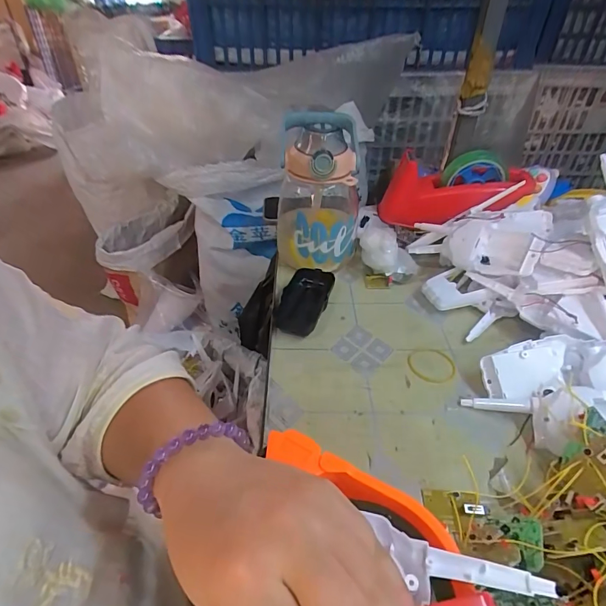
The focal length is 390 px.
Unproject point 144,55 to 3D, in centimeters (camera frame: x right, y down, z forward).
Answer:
(-29.8, -46.5, 74.0)

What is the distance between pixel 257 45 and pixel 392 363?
0.972 metres

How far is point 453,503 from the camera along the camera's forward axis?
0.985ft

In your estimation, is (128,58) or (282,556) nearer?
(282,556)

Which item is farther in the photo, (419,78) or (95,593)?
(419,78)

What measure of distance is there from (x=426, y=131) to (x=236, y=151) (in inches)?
20.35

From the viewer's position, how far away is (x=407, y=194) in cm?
57.7

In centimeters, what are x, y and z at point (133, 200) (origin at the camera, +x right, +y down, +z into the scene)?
(-44.8, -27.1, 104.2)

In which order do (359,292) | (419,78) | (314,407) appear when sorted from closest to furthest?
(314,407) < (359,292) < (419,78)

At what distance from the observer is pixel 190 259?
1042 mm

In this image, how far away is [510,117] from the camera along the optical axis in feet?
2.951

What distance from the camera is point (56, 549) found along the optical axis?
0.728ft

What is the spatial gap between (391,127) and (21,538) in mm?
997

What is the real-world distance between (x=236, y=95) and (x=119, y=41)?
232 millimetres

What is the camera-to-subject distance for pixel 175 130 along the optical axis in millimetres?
776

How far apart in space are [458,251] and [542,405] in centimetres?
20.8

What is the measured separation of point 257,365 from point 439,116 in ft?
2.473

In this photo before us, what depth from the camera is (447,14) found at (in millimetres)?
824

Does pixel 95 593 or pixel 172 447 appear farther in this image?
pixel 95 593

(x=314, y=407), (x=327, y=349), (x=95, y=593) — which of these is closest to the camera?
(x=95, y=593)

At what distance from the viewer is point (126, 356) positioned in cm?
31.0

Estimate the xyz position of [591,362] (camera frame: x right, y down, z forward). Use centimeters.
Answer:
(26.7, 5.5, 36.4)

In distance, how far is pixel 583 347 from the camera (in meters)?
0.380
